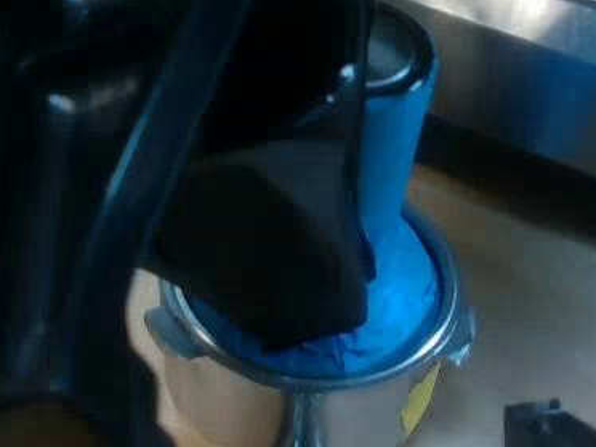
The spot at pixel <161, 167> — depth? 8.8 cm
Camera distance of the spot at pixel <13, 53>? 9.5 cm
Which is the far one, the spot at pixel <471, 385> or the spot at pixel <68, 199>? the spot at pixel <471, 385>
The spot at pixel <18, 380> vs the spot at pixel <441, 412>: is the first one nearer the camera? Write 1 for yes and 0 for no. 1
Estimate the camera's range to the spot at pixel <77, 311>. 7.7 cm
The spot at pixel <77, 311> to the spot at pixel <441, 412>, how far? 15.4 cm
